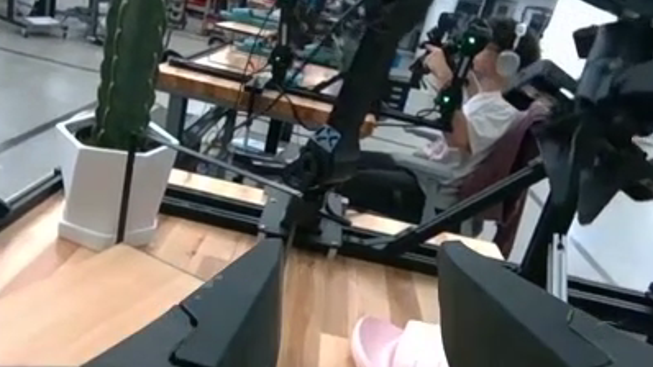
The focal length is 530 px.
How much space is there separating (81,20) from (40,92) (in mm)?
2046

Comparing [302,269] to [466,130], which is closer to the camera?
[302,269]

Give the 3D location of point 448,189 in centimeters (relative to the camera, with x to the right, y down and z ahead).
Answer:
(46.7, 2.1, 204.6)

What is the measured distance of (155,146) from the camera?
0.699 m

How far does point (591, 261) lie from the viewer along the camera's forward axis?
10.927 ft

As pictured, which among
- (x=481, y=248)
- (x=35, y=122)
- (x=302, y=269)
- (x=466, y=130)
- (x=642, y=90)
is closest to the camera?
(x=642, y=90)

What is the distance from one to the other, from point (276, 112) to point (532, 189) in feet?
3.851

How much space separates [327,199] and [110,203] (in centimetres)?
32.2

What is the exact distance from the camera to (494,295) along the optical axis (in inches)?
3.13

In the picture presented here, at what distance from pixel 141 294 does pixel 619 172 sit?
0.470m

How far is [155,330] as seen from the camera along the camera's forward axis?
6.8 cm

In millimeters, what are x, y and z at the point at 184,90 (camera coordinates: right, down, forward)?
(-489, -320, 1821)

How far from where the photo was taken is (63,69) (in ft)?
15.523

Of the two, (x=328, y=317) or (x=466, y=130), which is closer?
(x=328, y=317)

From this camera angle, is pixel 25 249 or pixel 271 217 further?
pixel 271 217

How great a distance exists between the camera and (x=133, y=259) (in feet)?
1.938

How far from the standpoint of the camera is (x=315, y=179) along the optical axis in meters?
0.795

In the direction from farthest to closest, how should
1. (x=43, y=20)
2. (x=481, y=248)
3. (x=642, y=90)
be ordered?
(x=43, y=20) → (x=481, y=248) → (x=642, y=90)

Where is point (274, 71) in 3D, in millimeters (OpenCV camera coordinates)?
(-185, -402, 1891)

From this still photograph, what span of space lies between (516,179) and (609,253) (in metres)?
3.166

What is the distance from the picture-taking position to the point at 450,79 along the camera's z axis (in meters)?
1.915

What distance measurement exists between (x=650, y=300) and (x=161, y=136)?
0.818 meters

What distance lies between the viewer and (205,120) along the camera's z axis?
2.600m
